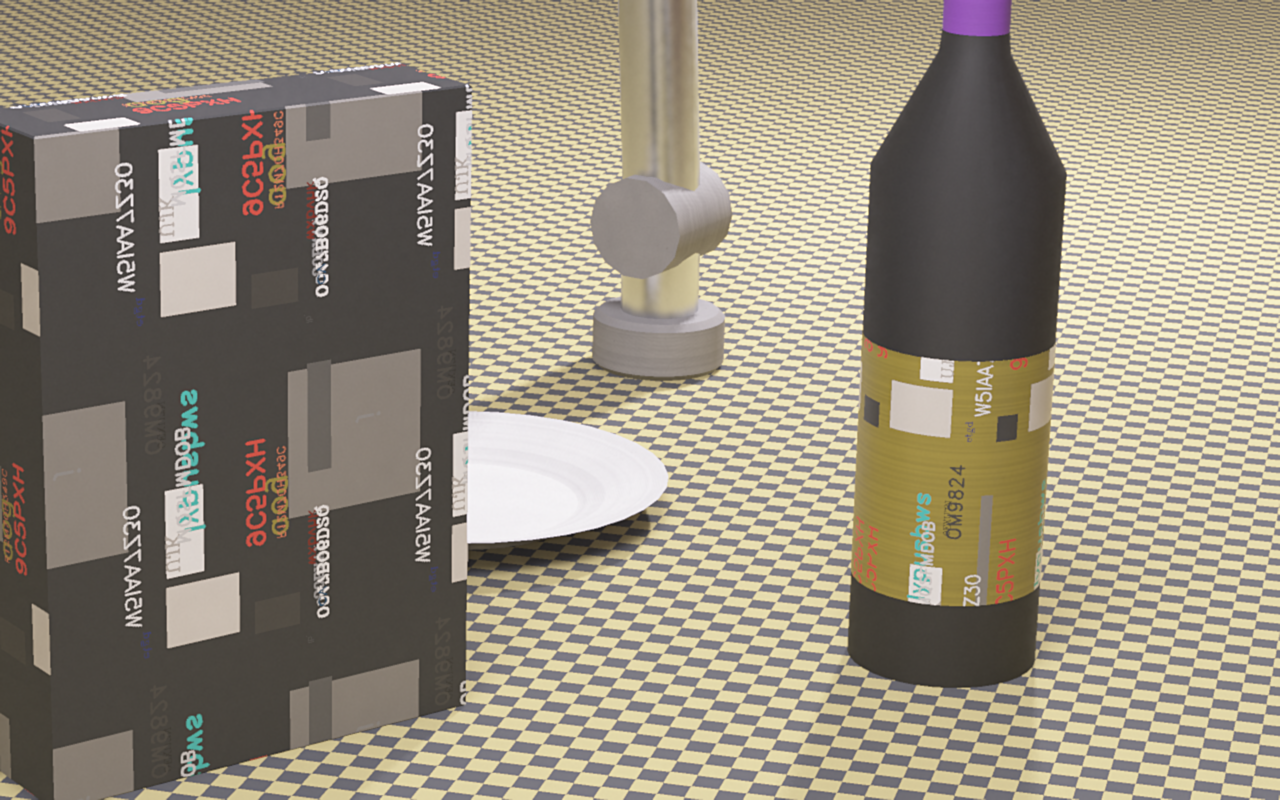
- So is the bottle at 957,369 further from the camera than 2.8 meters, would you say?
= no
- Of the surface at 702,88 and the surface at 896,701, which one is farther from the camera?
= surface at 702,88
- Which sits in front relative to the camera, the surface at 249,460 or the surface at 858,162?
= surface at 249,460
